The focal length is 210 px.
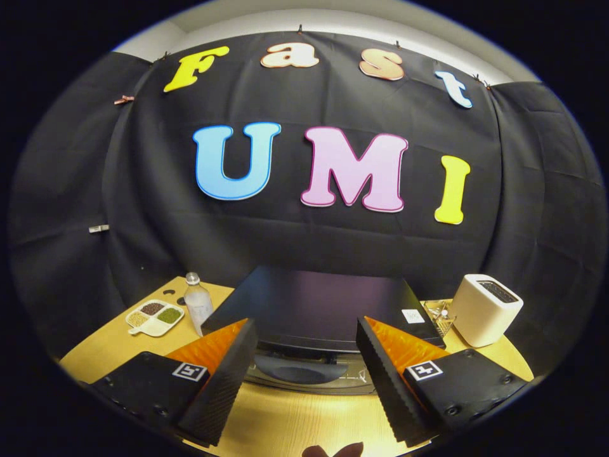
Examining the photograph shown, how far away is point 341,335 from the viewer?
0.719 feet

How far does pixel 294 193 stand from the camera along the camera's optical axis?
26.02 inches

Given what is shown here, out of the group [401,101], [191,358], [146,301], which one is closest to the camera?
[191,358]

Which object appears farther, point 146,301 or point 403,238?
point 403,238

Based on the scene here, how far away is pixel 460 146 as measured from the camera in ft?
1.98

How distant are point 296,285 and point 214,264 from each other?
49.3cm

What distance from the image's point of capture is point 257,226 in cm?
68.6

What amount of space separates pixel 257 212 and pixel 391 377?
0.66 metres

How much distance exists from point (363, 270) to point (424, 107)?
78.2 cm

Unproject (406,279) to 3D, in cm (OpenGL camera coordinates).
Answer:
(39.3, -22.1, -70.6)

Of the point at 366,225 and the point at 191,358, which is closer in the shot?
the point at 191,358

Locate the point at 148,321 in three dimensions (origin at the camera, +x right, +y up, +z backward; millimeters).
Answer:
(-405, -266, -365)

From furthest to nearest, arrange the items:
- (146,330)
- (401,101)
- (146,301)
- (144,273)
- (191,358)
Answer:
1. (144,273)
2. (401,101)
3. (146,301)
4. (146,330)
5. (191,358)

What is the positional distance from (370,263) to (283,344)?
560 mm

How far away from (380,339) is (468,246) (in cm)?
87.0

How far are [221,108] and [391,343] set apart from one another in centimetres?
85.0

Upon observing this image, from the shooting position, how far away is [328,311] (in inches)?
10.66

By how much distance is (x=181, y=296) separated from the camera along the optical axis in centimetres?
53.2

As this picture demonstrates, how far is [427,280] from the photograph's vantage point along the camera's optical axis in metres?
0.71

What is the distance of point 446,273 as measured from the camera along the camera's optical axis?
2.298ft

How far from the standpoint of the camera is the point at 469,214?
65.2 cm

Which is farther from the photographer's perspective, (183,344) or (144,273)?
(144,273)

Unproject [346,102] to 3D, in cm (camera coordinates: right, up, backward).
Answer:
(14.4, 51.4, -59.6)
